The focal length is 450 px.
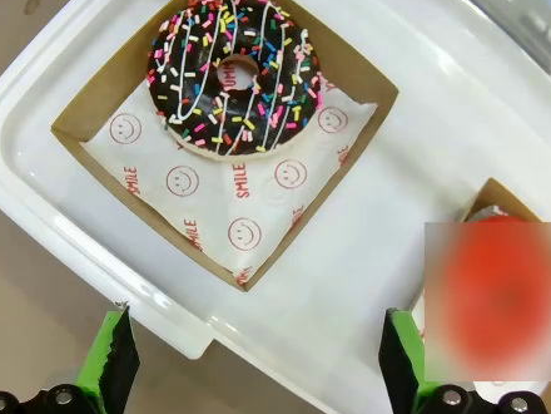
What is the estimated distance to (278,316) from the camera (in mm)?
242

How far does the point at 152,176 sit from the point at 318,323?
122 millimetres

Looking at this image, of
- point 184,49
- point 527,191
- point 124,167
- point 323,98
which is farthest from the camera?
point 527,191

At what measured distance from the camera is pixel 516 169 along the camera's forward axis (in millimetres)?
292

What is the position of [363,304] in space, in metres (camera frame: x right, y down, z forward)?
(0.051, 0.056, 0.255)

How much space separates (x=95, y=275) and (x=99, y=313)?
3.4cm

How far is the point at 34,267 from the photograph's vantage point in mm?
228

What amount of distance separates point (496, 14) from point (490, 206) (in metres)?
0.144

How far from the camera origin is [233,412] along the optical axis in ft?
0.783

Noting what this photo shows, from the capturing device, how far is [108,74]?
0.721ft

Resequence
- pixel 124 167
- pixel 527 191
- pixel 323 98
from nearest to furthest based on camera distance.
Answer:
pixel 124 167, pixel 323 98, pixel 527 191

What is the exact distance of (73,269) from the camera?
208 millimetres

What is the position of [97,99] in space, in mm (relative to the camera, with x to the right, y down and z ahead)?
(-95, -57, 223)

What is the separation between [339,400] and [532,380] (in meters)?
0.138

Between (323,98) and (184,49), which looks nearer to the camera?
(184,49)

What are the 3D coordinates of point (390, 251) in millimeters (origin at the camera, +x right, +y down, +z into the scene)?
(68, 26, 263)

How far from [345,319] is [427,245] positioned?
67mm

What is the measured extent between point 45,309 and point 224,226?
11.2 centimetres

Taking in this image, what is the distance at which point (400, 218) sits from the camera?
267 millimetres

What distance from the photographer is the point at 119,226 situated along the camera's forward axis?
23.2cm

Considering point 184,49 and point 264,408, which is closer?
point 184,49

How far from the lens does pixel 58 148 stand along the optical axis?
0.229 m
